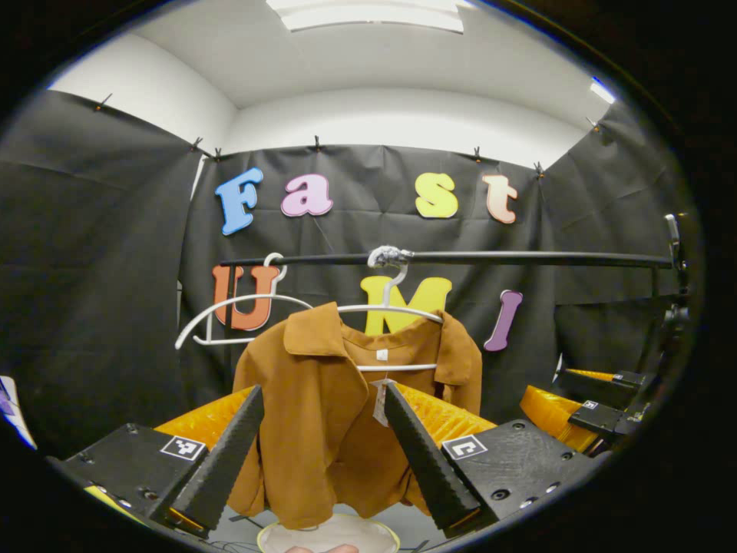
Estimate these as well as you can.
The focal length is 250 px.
How far is the point at (x=467, y=227) from where the picture was taken? Answer in centimeters.

83.9 centimetres.

Which is closer to the camera if you compare the point at (x=159, y=263) and the point at (x=337, y=259)?

The point at (x=337, y=259).

Find the depth of the point at (x=123, y=213). Answer in centimeters.

54.5 centimetres.

Looking at this photo, what's the depth of the point at (x=430, y=198)? Answer in centimeters.

86.1 centimetres.

Camera-to-point at (x=355, y=185) range? Answer in centimeters.

90.0 centimetres.

Camera-to-point at (x=280, y=136) range? Answer in centimeters.

134.4 centimetres.

